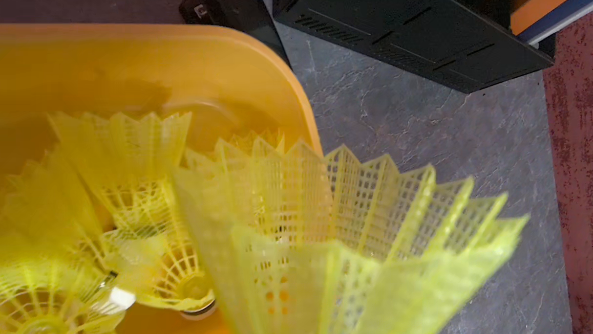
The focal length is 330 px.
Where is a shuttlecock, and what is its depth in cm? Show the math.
Position in the image: (125, 152)
Endpoints: (119, 113), (144, 303)
Size in the image = sqrt((144 - 119)^2 + (303 - 113)^2) = 192 px
Actual size ≈ 8.9 cm
Depth = focal length * actual size / size in the image = 330 * 8.9 / 192 = 15.3 cm
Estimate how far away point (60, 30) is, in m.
0.125
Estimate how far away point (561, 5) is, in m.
0.248
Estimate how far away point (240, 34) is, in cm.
16.3
